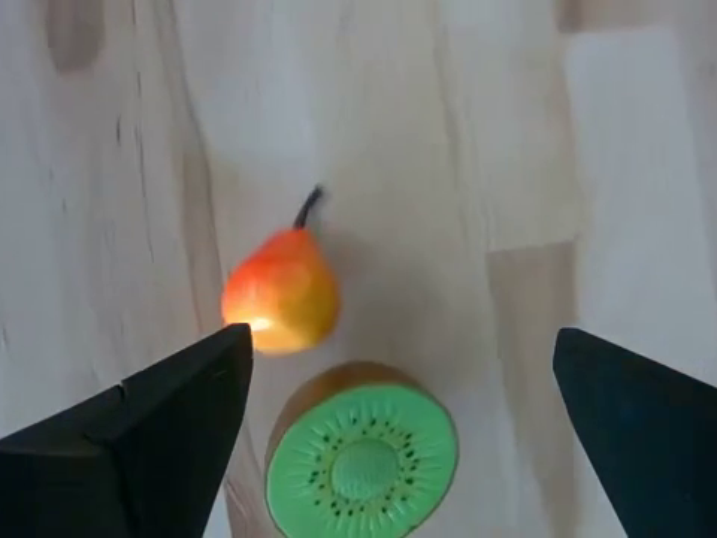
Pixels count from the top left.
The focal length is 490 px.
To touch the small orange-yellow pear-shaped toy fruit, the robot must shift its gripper 3.1 cm left, 0.8 cm up and 1.9 cm forward.
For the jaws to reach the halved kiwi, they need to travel 1.0 cm left, 2.4 cm down and 0.0 cm forward.
